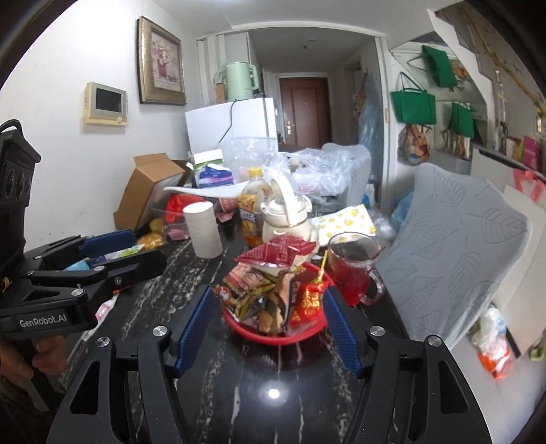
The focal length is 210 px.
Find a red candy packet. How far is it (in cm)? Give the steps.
Position in the image: (279, 253)
Edge pixels: (269, 240), (283, 268)
Apparent span = sqrt((283 - 269)^2 + (268 - 240)^2) = 31 px
Real span ≈ 4.1 cm
Distance from the camera = focal length * real span / apparent span = 210 * 4.1 / 31 = 27.8 cm
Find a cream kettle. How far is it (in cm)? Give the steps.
Position in the image: (285, 210)
Edge pixels: (261, 210), (311, 206)
Apparent span = sqrt((311 - 261)^2 + (210 - 206)^2) = 50 px
Real span ≈ 9.5 cm
Distance from the camera = focal length * real span / apparent span = 210 * 9.5 / 50 = 39.9 cm
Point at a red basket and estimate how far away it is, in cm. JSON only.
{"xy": [319, 324], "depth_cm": 25.3}
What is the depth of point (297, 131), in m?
3.589
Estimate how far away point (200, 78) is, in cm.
134.9
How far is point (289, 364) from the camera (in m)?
0.261
